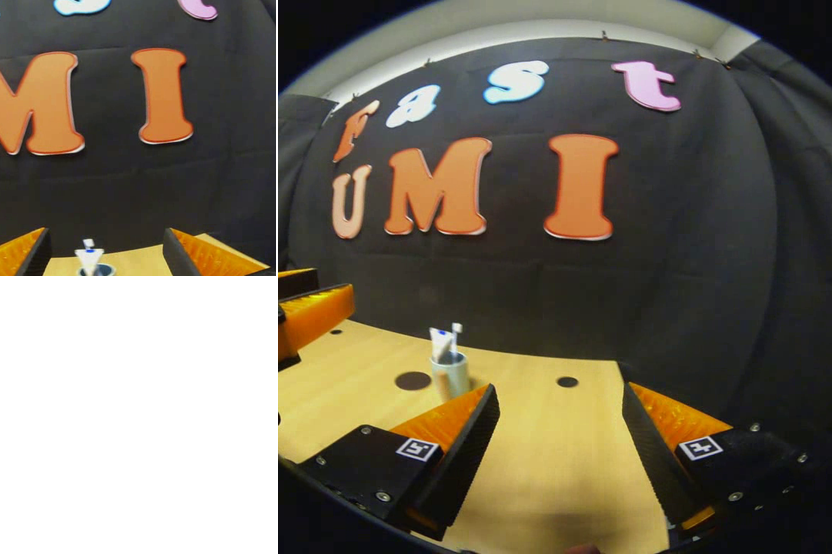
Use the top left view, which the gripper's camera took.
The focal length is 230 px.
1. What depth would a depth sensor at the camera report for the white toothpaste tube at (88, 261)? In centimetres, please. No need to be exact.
39
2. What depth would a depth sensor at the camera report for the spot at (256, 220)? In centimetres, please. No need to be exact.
73
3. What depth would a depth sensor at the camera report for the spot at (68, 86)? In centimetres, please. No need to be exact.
60
